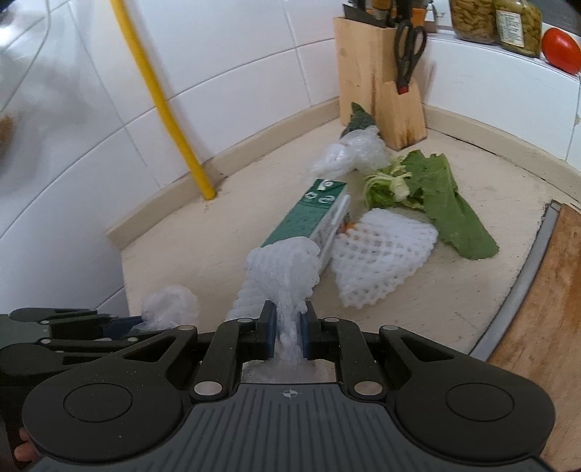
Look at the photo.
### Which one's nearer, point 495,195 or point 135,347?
Point 135,347.

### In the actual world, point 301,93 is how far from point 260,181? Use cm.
20.4 cm.

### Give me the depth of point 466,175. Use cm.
30.8 cm.

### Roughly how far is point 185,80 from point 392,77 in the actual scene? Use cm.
30.8 cm.

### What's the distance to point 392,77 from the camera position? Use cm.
31.3 cm.

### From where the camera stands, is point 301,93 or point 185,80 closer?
Point 185,80.

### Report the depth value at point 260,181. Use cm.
41.9 cm.

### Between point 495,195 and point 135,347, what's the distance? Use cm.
38.4 cm.

